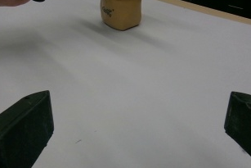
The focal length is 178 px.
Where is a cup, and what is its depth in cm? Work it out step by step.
Position in the image: (121, 6)
Edges: (101, 9), (141, 9)
Size in the image = 141 - 101 = 40 px
True size: about 7.6 cm
Distance = focal length * true size / size in the image = 178 * 7.6 / 40 = 33.8 cm
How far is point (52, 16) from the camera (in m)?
0.40
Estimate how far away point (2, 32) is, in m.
0.35
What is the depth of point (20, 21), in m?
0.39
